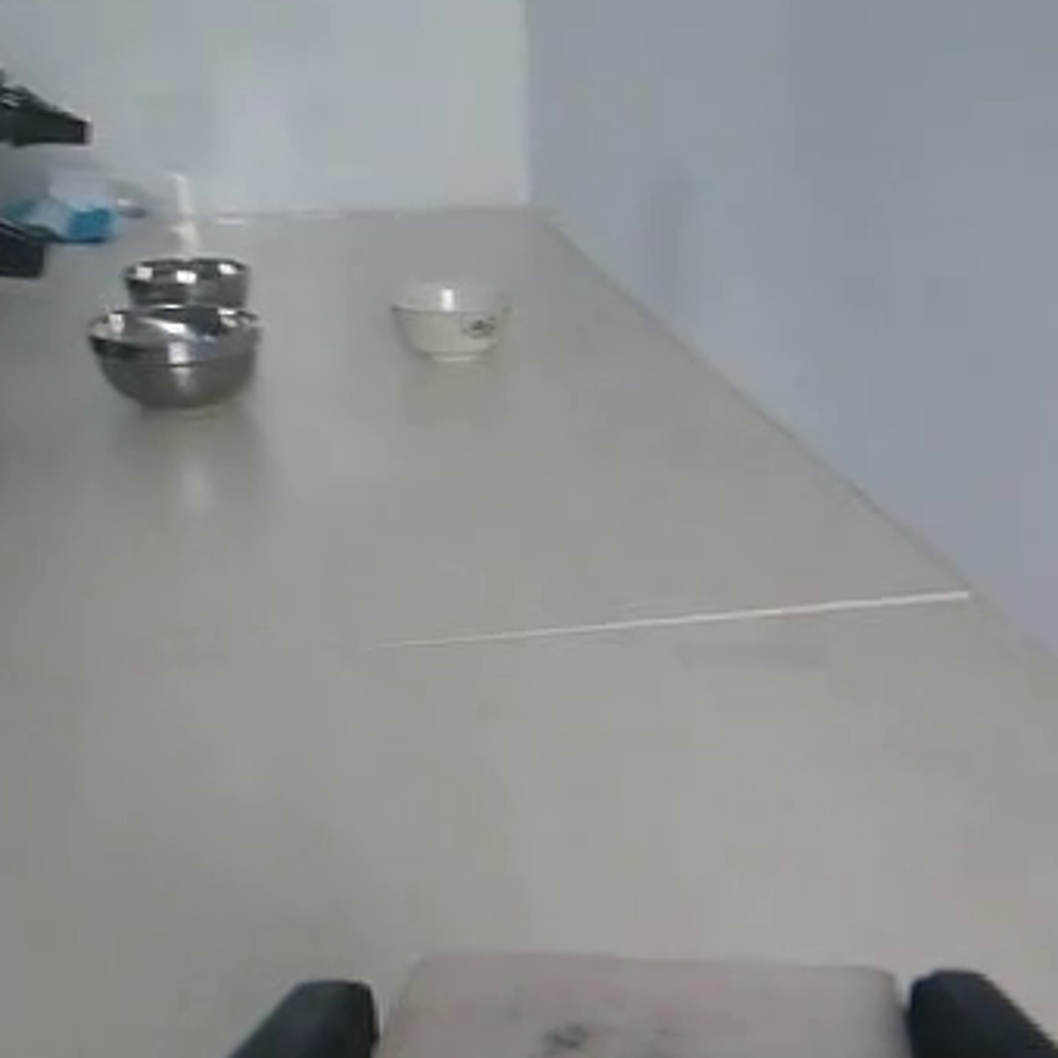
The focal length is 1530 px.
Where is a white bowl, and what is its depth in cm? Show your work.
Position in the image: (455, 322)
Opposite edges: (396, 322), (505, 322)
Apparent size = 505 - 396 = 109 px
Real size ~ 9.8 cm
Distance from the camera = focal length * real size / apparent size = 1530 * 9.8 / 109 = 137.6 cm
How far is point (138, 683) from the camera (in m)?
0.816
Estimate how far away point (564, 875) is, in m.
0.658
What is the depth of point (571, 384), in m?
1.316
